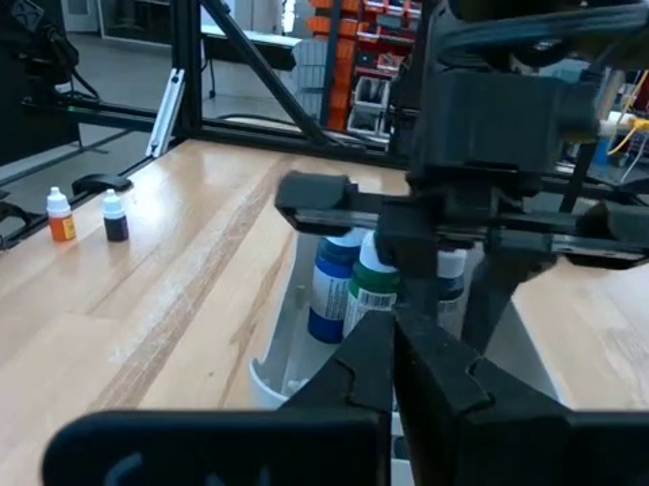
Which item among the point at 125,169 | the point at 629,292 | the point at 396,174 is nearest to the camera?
the point at 629,292

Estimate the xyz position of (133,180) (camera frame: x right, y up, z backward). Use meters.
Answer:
(-0.238, 0.079, -0.560)

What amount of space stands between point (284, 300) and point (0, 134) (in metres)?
2.855

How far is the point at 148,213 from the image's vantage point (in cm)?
48.2

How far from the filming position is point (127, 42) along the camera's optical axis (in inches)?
194.53

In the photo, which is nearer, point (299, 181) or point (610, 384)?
point (299, 181)

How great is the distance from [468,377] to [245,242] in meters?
0.397

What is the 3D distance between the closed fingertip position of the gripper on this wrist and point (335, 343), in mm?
219

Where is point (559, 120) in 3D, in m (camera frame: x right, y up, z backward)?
(0.085, 0.044, -0.153)

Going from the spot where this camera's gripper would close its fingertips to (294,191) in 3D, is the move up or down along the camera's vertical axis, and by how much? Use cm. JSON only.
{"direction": "up", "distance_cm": 4.4}

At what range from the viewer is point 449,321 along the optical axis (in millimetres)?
283

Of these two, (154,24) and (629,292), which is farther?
(154,24)

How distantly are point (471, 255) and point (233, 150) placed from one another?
504 mm

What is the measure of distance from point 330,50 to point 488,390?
2615 mm

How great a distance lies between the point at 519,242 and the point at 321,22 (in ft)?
8.441

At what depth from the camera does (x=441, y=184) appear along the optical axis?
19.0 cm

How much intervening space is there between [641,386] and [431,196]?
257mm

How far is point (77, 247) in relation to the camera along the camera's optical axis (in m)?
0.407

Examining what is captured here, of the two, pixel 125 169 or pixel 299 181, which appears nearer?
pixel 299 181

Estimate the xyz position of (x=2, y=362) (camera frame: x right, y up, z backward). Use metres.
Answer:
(-0.200, -0.074, -0.281)

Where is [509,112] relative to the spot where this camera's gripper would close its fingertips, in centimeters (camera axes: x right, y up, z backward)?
(5.0, 6.6, -4.5)

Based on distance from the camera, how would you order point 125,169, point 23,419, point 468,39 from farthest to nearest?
point 125,169 → point 23,419 → point 468,39

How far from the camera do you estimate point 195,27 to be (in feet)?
2.170

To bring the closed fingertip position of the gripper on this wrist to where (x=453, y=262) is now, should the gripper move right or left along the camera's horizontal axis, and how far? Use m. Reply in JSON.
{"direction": "right", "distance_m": 0.062}

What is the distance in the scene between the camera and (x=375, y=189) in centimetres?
62.3

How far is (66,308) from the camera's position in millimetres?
332

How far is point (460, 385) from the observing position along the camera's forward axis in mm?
65
